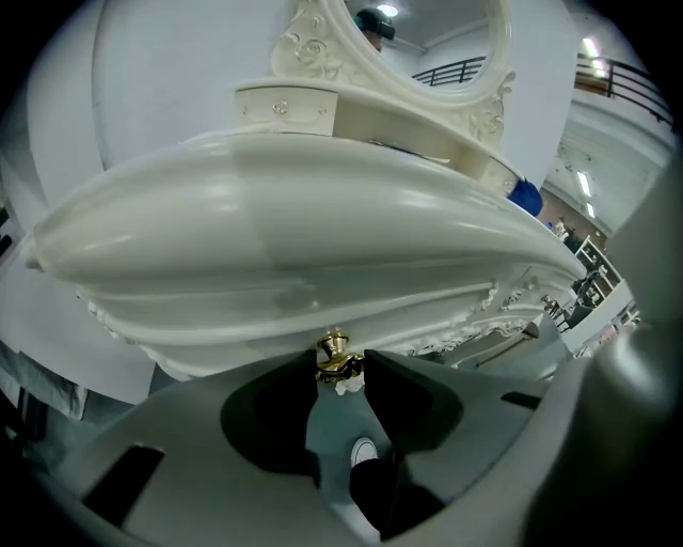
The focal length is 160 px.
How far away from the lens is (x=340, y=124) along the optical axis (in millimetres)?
241

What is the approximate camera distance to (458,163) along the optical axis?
0.316 m

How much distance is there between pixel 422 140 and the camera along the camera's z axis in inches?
11.39

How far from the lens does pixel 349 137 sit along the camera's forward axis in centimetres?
28.2

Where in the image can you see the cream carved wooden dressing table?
[319,231]

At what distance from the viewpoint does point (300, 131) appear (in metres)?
0.214

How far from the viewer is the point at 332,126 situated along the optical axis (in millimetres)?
223

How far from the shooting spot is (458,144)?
0.265 meters

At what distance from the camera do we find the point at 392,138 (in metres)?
0.305
